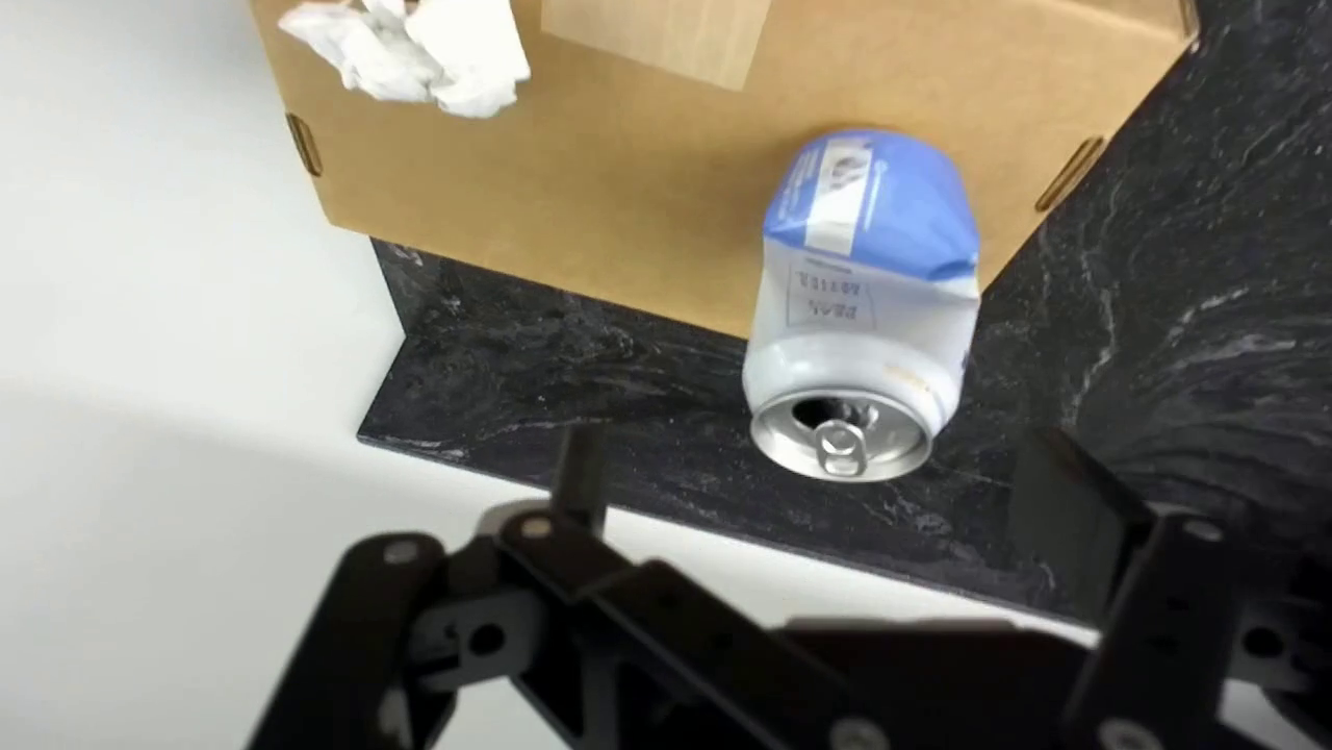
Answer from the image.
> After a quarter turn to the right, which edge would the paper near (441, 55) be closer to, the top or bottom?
Top
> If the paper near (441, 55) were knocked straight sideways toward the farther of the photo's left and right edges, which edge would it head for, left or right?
Right
